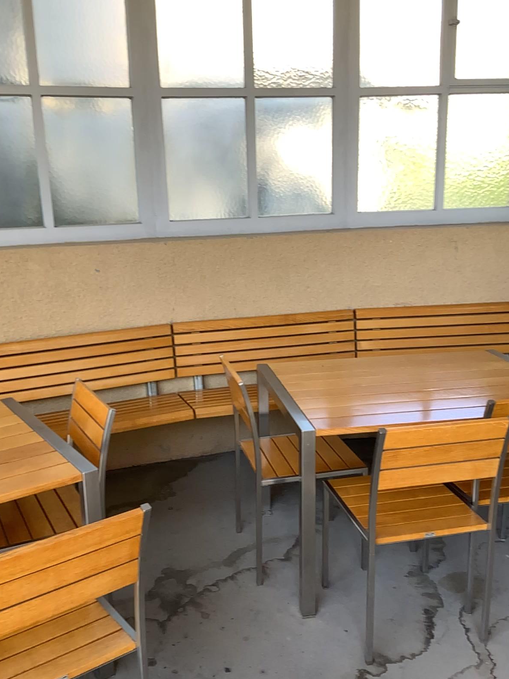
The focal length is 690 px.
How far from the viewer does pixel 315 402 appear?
103 inches

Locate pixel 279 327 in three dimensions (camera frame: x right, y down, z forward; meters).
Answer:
(0.14, -0.07, 3.95)

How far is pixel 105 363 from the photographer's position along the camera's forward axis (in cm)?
364

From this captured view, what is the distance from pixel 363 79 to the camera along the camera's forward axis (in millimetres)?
3921

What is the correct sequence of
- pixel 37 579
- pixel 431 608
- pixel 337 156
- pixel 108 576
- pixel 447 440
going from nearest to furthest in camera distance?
pixel 37 579, pixel 108 576, pixel 447 440, pixel 431 608, pixel 337 156

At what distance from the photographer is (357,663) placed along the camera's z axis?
2287 mm

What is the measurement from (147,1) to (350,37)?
1.13 meters

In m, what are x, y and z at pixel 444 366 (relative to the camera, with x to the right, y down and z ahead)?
(0.87, 0.12, 3.17)

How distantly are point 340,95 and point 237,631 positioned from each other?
9.47 feet

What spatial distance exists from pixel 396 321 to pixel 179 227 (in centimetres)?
138

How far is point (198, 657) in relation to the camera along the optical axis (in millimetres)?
2330

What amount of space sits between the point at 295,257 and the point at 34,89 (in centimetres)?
164

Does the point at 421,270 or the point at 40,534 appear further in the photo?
the point at 421,270

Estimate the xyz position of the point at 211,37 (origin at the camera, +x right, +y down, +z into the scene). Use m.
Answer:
(-0.23, -1.63, 3.74)

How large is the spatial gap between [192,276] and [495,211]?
186 cm

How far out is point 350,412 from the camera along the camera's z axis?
8.34ft

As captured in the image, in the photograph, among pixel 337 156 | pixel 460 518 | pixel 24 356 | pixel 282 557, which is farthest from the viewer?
pixel 337 156

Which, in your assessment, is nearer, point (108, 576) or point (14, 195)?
point (108, 576)

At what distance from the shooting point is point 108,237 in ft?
12.1

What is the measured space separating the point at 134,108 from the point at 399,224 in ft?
5.41

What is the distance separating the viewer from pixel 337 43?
12.7 feet

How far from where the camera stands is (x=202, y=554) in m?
2.98
